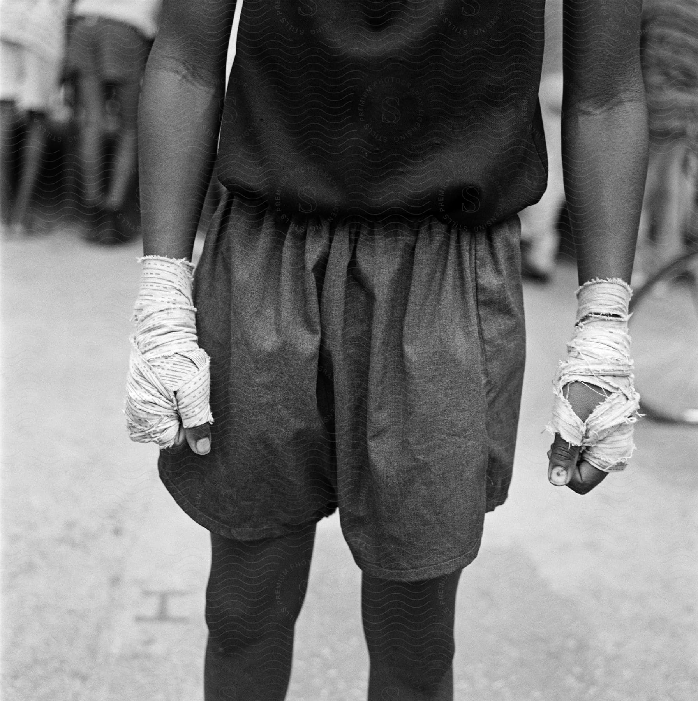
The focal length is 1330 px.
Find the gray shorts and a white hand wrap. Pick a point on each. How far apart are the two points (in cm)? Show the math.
Gray shorts: at (357, 383), depth ≈ 120.6 cm
White hand wrap: at (602, 372), depth ≈ 119.0 cm
Offset across the image ≈ 21.9 cm
Depth offset = 120.6 - 119.0 = 1.6 cm
Total distance = sqrt(offset across the image^2 + depth offset^2) = sqrt(21.9^2 + 1.6^2) = 22.0 cm
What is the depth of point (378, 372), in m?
1.182
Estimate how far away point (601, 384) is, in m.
1.191
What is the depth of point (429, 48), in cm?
113.1
